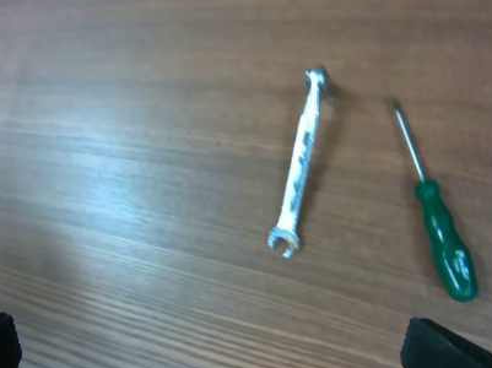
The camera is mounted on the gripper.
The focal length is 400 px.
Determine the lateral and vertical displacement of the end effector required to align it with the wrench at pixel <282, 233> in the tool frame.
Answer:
right 48 mm; down 68 mm
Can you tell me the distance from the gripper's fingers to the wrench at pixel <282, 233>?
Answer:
about 182 mm
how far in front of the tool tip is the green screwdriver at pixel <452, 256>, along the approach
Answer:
about 120 mm
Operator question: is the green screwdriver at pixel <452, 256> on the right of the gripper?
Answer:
yes
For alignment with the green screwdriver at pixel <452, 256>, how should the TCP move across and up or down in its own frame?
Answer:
right 139 mm; down 58 mm
